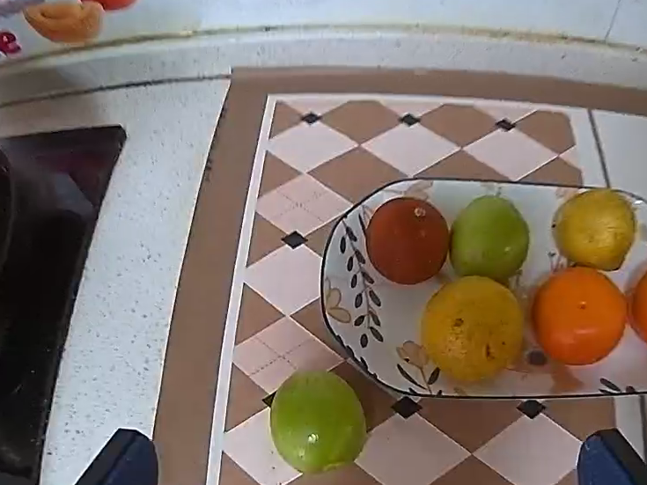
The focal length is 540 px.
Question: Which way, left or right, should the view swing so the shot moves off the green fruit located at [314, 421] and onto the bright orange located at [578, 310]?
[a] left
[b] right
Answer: [b]

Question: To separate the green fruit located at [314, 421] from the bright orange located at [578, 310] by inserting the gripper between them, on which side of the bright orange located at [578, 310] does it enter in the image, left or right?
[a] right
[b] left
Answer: [b]

